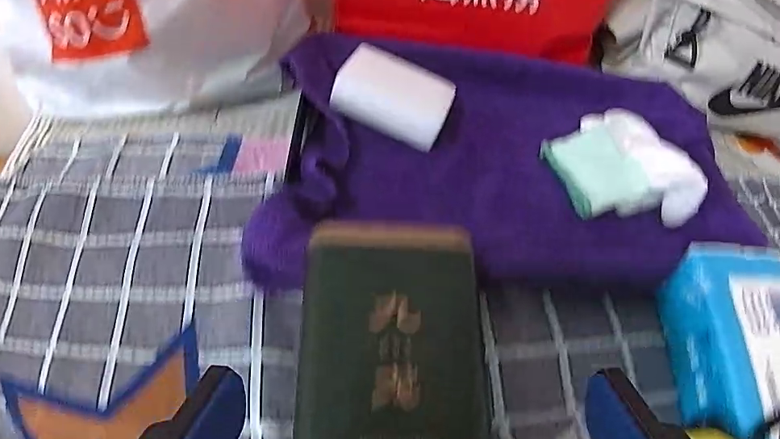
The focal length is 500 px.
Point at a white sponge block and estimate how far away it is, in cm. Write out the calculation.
Position in the image: (394, 96)
Opposite edges: (337, 71), (445, 120)
Span in the image = sqrt((445 - 337)^2 + (120 - 71)^2) = 119 px
Physical span: about 8.3 cm
Distance = focal length * physical span / span in the image = 500 * 8.3 / 119 = 34.9 cm
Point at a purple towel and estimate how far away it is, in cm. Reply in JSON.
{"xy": [505, 205], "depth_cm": 32.9}
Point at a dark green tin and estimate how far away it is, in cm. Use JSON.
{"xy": [392, 350], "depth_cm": 19.7}
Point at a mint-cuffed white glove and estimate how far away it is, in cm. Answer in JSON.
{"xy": [626, 165], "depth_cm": 33.9}
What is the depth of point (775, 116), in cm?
42.7
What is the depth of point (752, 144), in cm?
45.2
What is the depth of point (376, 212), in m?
0.311
